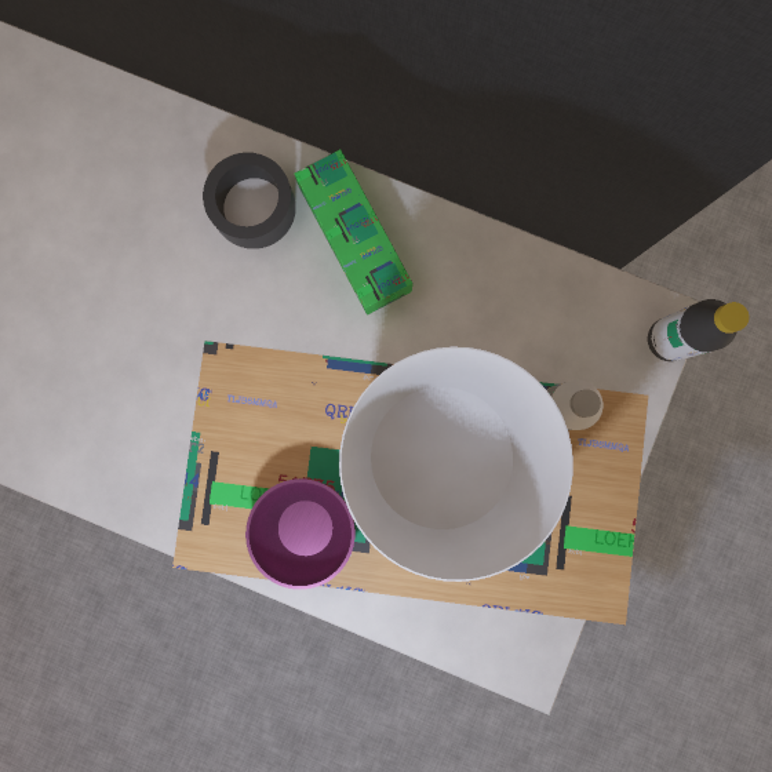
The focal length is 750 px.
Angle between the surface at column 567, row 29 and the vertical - 0 degrees
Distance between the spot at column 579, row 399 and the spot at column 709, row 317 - 15.7 cm
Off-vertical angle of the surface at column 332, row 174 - 90 degrees
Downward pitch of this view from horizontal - 86 degrees
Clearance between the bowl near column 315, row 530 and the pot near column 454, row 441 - 2.3 cm
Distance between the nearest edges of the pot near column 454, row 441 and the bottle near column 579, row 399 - 2.5 cm
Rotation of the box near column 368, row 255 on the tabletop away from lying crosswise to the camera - 62 degrees
